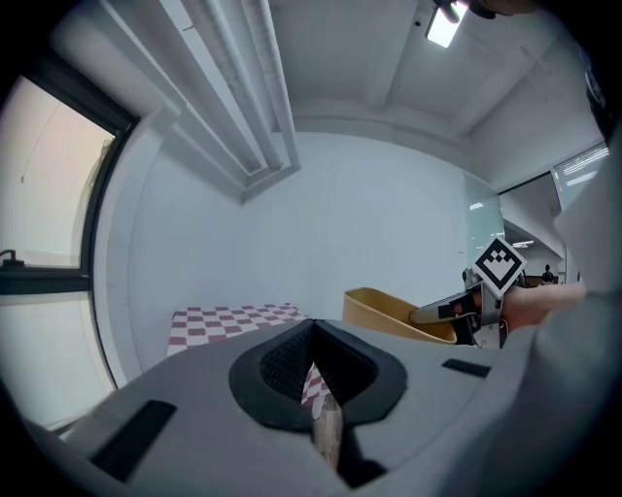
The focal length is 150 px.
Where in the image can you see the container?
(389,314)

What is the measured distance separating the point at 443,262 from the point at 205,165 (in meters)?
2.144

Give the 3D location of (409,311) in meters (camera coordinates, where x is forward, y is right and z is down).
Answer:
(0.221, 0.173, 0.113)

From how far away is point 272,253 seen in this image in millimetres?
1257

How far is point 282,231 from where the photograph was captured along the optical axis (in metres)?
1.271

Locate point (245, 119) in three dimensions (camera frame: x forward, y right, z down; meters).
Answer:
(0.738, -0.442, -0.850)

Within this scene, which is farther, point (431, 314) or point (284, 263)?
point (284, 263)

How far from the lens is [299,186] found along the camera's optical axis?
130.2cm

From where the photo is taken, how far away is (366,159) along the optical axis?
127.8cm

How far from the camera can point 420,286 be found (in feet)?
3.738

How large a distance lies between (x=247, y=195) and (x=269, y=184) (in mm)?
247

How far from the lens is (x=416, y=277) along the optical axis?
1.150 meters

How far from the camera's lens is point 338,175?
4.208 ft

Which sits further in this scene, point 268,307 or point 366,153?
point 366,153

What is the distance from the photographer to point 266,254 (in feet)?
4.133

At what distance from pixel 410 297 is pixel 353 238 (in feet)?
2.479

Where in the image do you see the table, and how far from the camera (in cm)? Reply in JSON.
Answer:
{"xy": [228, 322], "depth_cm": 67.8}

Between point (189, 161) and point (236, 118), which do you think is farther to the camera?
point (236, 118)

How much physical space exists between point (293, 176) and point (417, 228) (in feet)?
4.148
